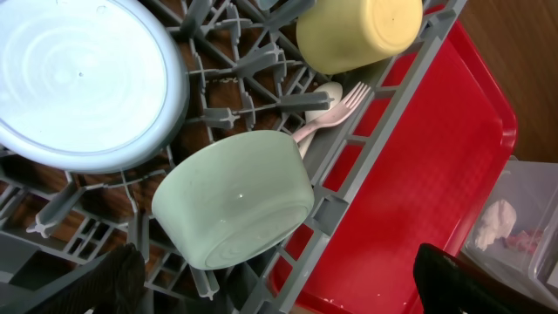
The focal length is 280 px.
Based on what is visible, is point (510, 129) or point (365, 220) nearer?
point (365, 220)

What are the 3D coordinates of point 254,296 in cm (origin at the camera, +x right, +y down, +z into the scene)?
(-2.1, 11.7, 23.7)

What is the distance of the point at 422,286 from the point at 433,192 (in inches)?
14.55

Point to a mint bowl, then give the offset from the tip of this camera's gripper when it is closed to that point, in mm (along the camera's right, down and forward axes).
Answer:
(235,205), offset (-25, -6, 73)

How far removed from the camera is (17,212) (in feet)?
0.689

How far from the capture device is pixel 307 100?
0.225m

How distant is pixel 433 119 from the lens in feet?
1.280

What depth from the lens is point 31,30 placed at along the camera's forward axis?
0.437 ft

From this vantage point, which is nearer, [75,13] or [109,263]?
[109,263]

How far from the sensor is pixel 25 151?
142 millimetres

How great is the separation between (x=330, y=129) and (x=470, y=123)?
0.936 feet

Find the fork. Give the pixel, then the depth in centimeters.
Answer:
[350, 99], 25.7 centimeters

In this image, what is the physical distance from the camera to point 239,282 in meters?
0.261

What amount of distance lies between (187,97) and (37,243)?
0.160 m

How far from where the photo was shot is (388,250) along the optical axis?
391 millimetres

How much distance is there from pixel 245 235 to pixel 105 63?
5.01 inches

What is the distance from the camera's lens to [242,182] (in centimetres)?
17.0

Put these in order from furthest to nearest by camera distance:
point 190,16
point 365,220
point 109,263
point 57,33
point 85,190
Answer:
point 365,220, point 85,190, point 190,16, point 57,33, point 109,263

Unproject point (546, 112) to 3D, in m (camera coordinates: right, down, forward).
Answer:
(0.491, -0.083, 0.516)
